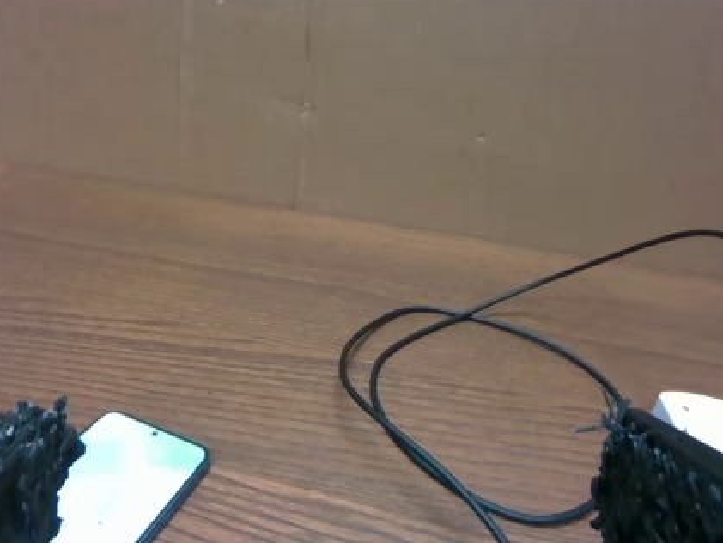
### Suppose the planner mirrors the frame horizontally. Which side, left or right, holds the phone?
Right

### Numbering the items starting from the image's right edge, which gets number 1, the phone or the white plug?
The white plug

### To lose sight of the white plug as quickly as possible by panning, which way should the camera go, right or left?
Left

